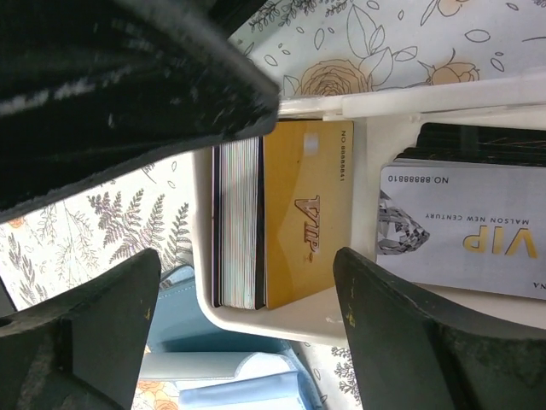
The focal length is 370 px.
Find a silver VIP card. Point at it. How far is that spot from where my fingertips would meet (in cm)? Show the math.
Where the fingertips would meet: at (246, 254), depth ≈ 14.9 cm
Silver VIP card: at (494, 230), depth ≈ 15.5 cm
Forward = object depth - fingertip depth = 15.5 - 14.9 = 0.6 cm
Right of the fingertips ≈ 10.5 cm
Down from the fingertips ≈ -0.9 cm
Total distance = sqrt(forward^2 + right^2 + down^2) = sqrt(0.6^2 + 10.5^2 + (-0.9)^2) = 10.6 cm
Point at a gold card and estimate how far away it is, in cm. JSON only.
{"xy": [309, 145], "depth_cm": 16.7}
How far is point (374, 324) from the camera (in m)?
0.103
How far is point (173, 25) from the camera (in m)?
0.071
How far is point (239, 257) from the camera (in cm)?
16.5
